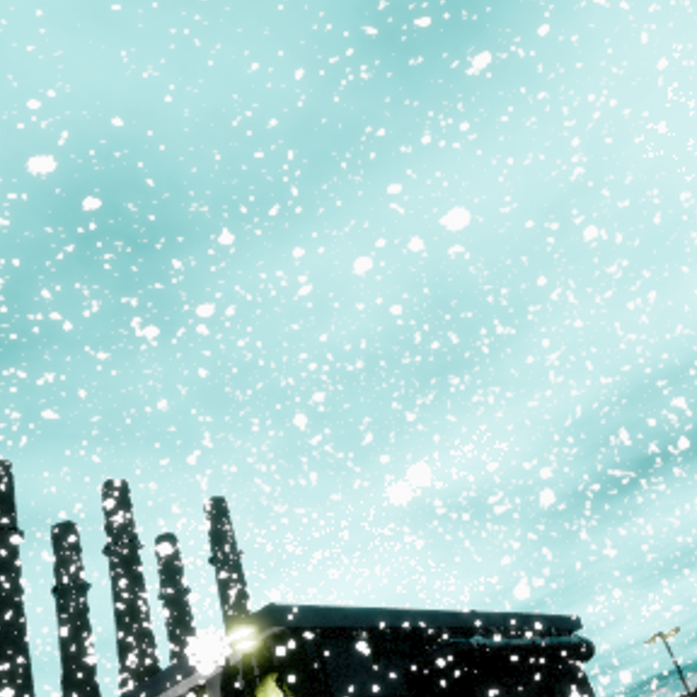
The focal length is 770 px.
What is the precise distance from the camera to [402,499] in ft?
14.0

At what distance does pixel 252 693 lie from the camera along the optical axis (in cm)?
2465

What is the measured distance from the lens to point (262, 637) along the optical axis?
2435 cm

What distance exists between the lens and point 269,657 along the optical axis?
24030mm

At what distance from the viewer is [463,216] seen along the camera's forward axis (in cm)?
456

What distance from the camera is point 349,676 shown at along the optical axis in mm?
26308

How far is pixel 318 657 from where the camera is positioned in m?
25.7

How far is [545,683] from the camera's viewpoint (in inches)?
1387

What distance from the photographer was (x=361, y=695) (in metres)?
26.2
